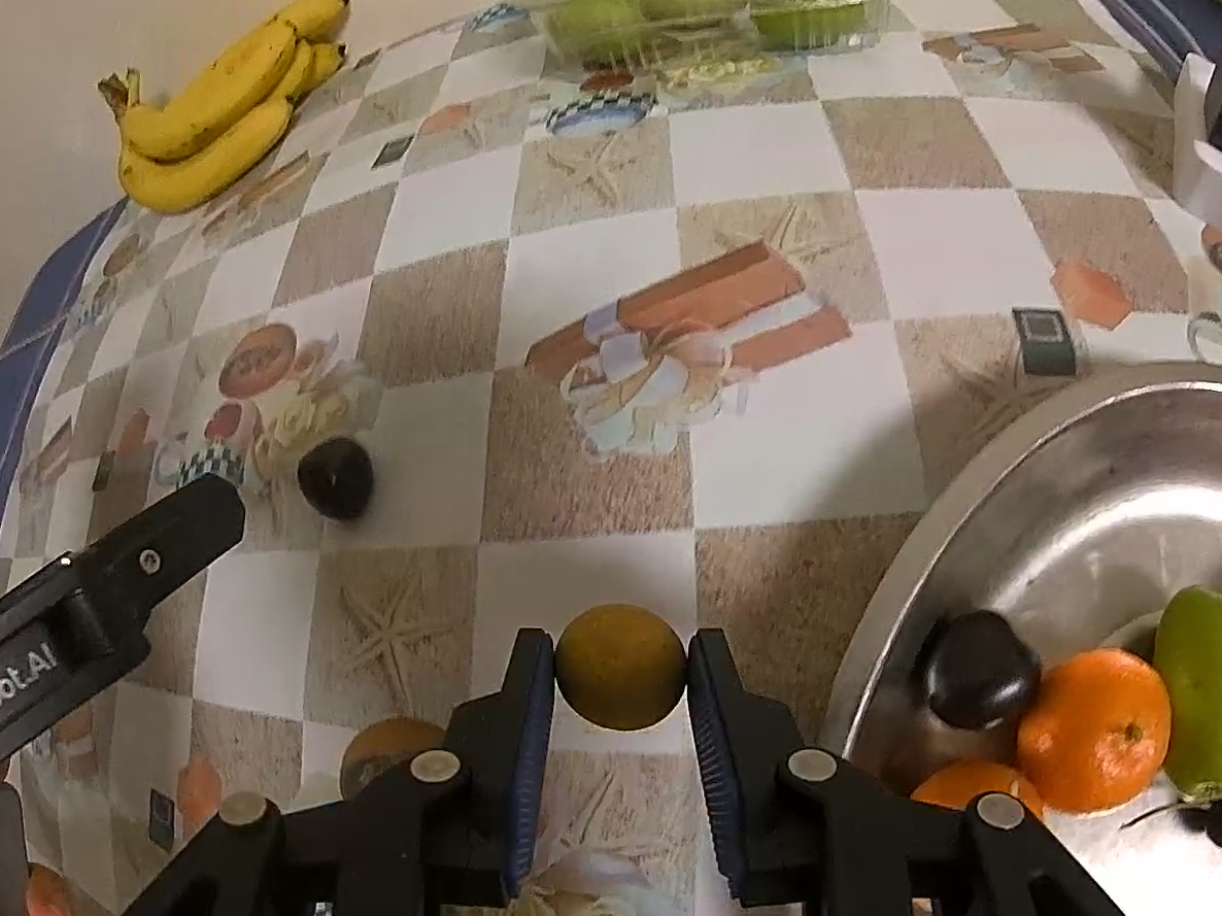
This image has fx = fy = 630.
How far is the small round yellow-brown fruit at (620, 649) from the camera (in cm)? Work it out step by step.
True size: about 2.6 cm
Edge pixels: (620, 603), (620, 732)
Size in the image = 732 - 603 = 129 px
Depth = focal length * true size / size in the image = 630 * 2.6 / 129 = 12.7 cm
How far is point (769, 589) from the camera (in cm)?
16.3
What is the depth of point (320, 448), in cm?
19.8
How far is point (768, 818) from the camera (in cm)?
7.3
